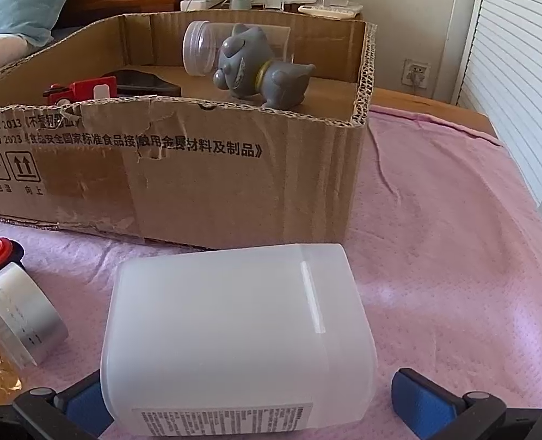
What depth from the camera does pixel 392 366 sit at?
0.498ft

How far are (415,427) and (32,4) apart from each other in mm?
1137

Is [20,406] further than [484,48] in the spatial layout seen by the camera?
No

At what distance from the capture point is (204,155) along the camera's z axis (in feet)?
0.519

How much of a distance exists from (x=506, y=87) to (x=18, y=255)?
94.6 centimetres

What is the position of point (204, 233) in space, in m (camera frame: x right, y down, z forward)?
(-0.031, 0.006, 0.185)

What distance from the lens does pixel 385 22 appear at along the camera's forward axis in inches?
43.66

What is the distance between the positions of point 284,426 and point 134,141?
123 millimetres

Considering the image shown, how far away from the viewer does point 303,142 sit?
14.6 centimetres

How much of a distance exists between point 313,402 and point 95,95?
233 millimetres

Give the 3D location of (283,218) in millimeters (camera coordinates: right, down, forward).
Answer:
(5, -1, 169)

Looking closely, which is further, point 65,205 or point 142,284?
point 65,205

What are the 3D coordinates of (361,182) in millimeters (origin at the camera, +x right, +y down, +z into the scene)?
(57, -25, 254)

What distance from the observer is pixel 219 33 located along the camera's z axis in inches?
12.92

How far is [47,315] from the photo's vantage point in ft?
0.429

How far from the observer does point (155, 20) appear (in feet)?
1.181

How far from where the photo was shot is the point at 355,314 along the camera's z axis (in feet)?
0.346

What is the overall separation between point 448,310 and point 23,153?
22.2 cm

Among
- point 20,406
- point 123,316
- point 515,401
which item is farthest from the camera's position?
point 515,401

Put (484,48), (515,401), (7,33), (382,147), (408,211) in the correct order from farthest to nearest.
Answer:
(484,48), (7,33), (382,147), (408,211), (515,401)

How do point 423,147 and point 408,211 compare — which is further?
point 423,147

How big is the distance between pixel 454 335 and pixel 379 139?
17.8 centimetres

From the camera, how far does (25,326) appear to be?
0.124 metres
